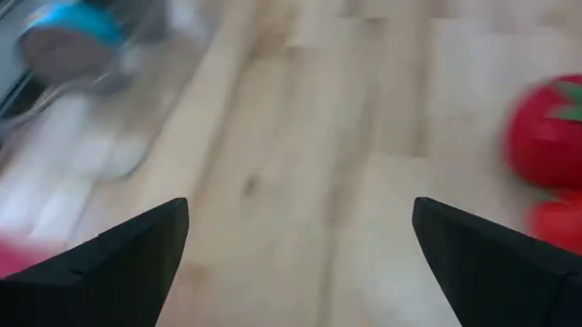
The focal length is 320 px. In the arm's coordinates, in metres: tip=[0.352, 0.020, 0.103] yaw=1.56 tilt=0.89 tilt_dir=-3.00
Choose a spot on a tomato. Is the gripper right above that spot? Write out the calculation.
Tomato: pixel (546, 132)
Going straight down, the gripper lands at: (322, 271)
Offset right in the picture: about 0.132 m
Offset up in the picture: about 0.060 m
Picture right, in the arm's axes = (cos(yaw), sin(yaw)) = (cos(1.56), sin(1.56)) = (0.011, 1.000)
Picture up, in the arm's axes = (-sin(yaw), cos(yaw)) = (-1.000, 0.011)
Move = offset right * picture right + offset up * picture up = 0.132 * (0.011, 1.000) + 0.060 * (-1.000, 0.011) = (-0.059, 0.133) m
Target = tip + move = (0.352, 0.020) + (-0.059, 0.133) = (0.293, 0.153) m
Distance to move = sqrt((-0.059)^2 + 0.133^2) = 0.145 m
Lined up (within 0.02 m)? 0.145 >= 0.02, so no
